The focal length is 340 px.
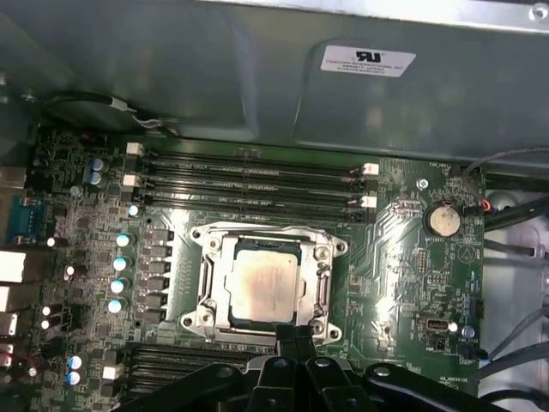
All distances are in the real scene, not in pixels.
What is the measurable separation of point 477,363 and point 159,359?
0.670 feet

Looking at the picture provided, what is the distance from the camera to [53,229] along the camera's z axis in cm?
22.0

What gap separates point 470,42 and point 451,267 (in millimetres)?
163

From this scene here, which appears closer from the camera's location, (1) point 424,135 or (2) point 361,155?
(1) point 424,135

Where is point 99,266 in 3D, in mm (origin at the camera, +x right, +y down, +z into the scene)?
(-112, 37, 218)

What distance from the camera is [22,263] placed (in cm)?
19.0

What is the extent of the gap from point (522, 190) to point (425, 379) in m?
0.206

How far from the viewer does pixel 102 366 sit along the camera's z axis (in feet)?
0.697

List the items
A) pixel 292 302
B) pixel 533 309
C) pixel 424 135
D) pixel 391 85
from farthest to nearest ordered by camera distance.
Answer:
pixel 533 309 → pixel 292 302 → pixel 424 135 → pixel 391 85

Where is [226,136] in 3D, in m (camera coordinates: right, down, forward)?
(-0.031, -0.049, 0.225)

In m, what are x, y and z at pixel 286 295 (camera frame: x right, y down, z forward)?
(0.009, 0.053, 0.212)

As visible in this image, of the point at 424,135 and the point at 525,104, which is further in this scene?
the point at 424,135

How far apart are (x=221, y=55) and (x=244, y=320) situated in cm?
15.5

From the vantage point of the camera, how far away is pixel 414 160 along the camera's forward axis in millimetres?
229

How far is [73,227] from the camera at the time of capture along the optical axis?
0.220 metres

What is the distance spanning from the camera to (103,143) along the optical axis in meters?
0.226

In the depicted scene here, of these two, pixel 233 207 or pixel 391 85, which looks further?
pixel 233 207

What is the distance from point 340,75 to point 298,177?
0.099 meters

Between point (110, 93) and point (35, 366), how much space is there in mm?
167

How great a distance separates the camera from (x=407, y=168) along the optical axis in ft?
0.748

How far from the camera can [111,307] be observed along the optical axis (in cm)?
20.9

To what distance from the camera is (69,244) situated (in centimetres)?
21.9

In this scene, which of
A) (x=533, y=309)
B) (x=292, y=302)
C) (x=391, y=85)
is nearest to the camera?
(x=391, y=85)
